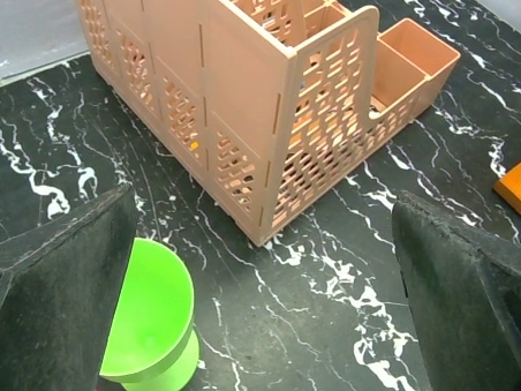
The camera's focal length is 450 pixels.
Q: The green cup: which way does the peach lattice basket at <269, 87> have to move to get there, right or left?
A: left
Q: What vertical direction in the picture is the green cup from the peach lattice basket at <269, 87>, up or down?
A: down
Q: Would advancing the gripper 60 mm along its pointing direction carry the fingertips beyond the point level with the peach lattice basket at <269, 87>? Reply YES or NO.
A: NO
